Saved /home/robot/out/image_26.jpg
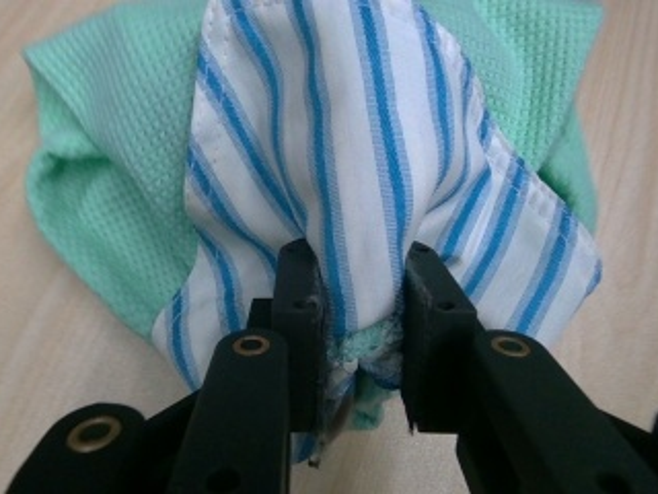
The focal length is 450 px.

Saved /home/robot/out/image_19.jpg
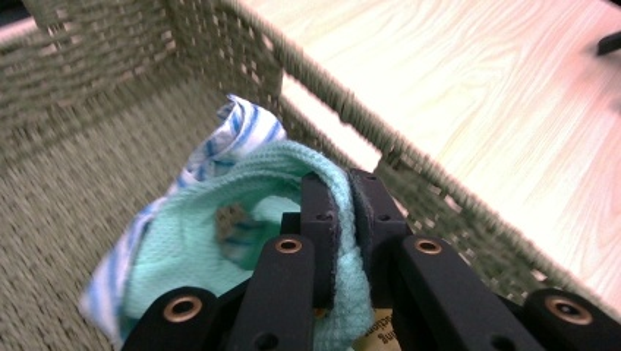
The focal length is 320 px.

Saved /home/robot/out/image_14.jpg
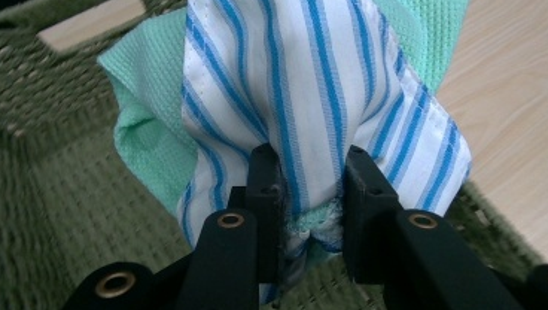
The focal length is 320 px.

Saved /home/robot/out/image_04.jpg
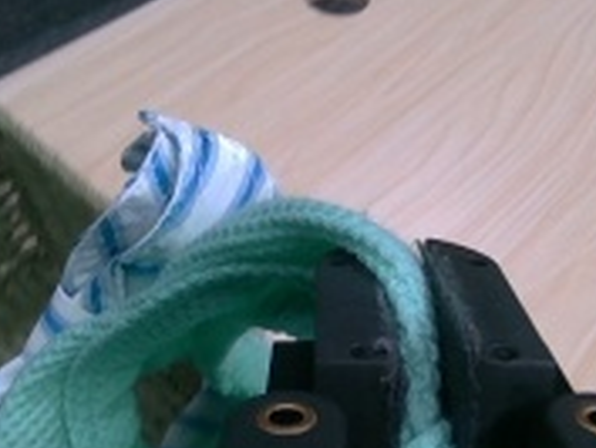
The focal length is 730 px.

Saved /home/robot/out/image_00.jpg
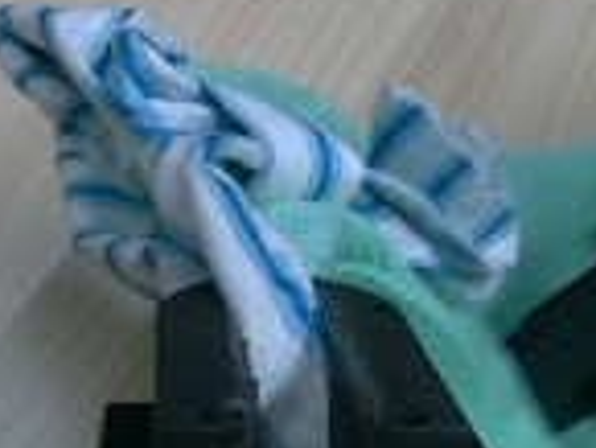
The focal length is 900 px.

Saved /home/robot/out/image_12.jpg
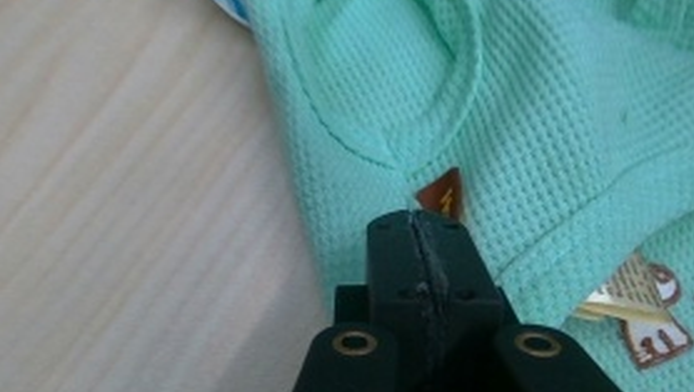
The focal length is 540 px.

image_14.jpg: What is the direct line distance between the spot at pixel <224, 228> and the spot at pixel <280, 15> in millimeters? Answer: 56 millimetres
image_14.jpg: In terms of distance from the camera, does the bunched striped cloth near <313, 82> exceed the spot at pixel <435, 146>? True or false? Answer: false
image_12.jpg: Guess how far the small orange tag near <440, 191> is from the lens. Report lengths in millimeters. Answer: 122 millimetres
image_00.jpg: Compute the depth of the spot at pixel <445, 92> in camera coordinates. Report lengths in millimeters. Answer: 288 millimetres
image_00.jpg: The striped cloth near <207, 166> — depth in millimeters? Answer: 119 millimetres
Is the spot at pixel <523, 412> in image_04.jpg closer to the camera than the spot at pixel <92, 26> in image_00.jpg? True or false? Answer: true
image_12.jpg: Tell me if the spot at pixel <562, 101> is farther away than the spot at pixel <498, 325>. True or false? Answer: true
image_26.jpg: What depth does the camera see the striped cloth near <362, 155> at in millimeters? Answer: 86 millimetres
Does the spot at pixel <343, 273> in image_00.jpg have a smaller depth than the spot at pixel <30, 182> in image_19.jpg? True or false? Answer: true
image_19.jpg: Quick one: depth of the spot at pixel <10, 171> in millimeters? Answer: 238 millimetres
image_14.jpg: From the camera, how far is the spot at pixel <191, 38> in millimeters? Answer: 104 millimetres
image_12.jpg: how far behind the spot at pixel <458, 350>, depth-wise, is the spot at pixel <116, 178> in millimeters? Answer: 70 millimetres
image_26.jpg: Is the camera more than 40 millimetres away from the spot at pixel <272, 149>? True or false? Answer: true
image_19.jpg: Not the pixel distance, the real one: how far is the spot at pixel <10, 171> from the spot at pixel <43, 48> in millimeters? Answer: 95 millimetres
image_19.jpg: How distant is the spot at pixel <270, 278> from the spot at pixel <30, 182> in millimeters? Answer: 268 millimetres
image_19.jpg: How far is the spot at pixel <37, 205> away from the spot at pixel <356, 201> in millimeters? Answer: 251 millimetres
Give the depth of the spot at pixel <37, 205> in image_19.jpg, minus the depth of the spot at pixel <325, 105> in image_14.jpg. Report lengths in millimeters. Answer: 141 millimetres
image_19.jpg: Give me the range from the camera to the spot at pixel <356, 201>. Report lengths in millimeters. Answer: 95 millimetres
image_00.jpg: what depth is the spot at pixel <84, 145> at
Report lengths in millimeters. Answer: 146 millimetres
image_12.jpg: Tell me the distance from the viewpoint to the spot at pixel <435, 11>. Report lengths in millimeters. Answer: 153 millimetres
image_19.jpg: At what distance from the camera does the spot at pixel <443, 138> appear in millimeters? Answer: 308 millimetres
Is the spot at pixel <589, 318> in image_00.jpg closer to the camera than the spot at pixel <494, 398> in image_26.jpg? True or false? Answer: false
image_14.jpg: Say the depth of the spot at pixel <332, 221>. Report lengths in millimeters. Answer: 92 millimetres
